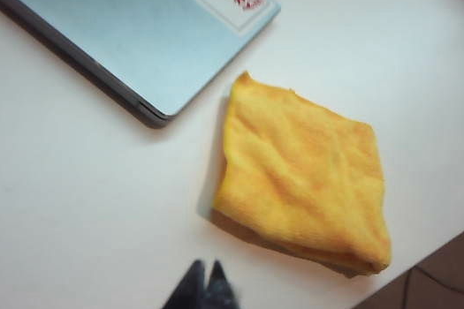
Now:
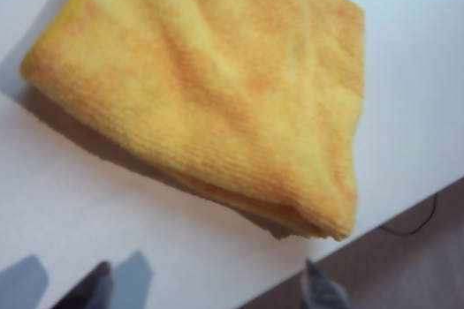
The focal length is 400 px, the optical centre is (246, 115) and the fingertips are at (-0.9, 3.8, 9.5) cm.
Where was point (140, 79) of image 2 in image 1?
[261, 197]
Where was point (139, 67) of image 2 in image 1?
[259, 191]
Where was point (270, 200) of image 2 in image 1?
[338, 251]
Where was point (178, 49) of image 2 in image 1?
[274, 178]
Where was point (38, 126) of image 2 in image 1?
[218, 230]
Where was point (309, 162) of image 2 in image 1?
[356, 225]
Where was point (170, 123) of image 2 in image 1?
[279, 217]
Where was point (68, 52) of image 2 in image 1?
[233, 192]
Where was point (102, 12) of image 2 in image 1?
[238, 168]
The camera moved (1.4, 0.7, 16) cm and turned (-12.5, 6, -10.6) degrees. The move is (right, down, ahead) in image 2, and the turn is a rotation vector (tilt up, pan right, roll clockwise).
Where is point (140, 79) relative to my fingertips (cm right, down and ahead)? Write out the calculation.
Match in image 1: (261, 197)
Lens distortion: small
Without the rotation = (261, 197) rotated by (12.5, -6, 10.6) degrees = (212, 107)
Shift in x = 212 - 140 = 72 px
Pixels from centre = 212 - 246 = -34 px
Depth = (focal length * move right - pixels from centre * move ahead) / shift = (400 * 1.4 - (-34) * 16) / 72 = (560 - (-544)) / 72 = 1104 / 72 = 15.3 cm
Right of the camera = (x - centre x) * depth / focal length = (140 - 246) * 15.3 / 400 = -4.1 cm
Down from the camera = (y - centre y) * depth / focal length = (79 - 115) * 15.3 / 400 = -1.4 cm
From the fingertips = (right, down, depth) - fingertips = (-4.1, -1.4, 15.3) - (-0.9, 3.8, 9.5) = (-3.2, -5.2, 5.8) cm
Between the fingers? no
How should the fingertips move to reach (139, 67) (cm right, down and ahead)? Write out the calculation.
Match in image 1: (259, 191)
Lens distortion: small
Without the rotation = (259, 191) rotated by (12.5, -6, 10.6) degrees = (211, 101)
Shift in x = 211 - 139 = 72 px
Pixels from centre = 211 - 246 = -35 px
Depth = (focal length * move right - pixels from centre * move ahead) / shift = (400 * 1.4 - (-35) * 16) / 72 = (560 - (-560)) / 72 = 1120 / 72 = 15.6 cm
Right of the camera = (x - centre x) * depth / focal length = (139 - 246) * 15.6 / 400 = -4.2 cm
Down from the camera = (y - centre y) * depth / focal length = (67 - 115) * 15.6 / 400 = -1.9 cm
From the fingertips = (right, down, depth) - fingertips = (-4.2, -1.9, 15.6) - (-0.9, 3.8, 9.5) = (-3.3, -5.7, 6.1) cm
Between the fingers? no
